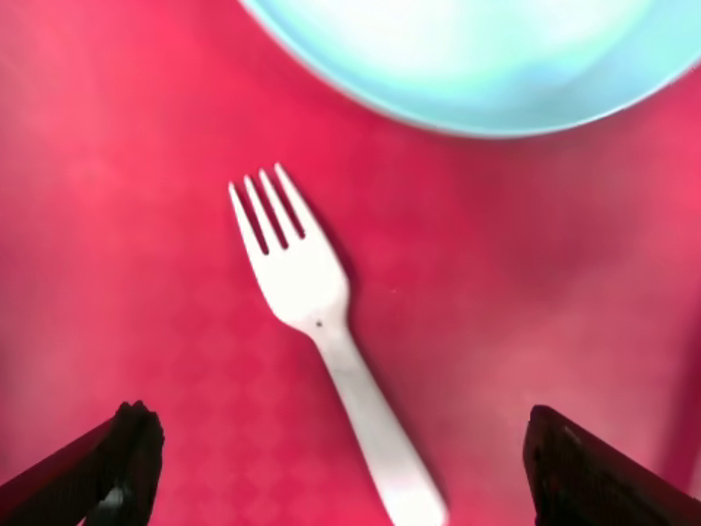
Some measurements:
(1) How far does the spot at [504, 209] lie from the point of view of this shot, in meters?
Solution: 0.168
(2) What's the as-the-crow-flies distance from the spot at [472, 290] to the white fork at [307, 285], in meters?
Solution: 0.062
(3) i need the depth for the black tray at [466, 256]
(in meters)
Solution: Black tray not found.
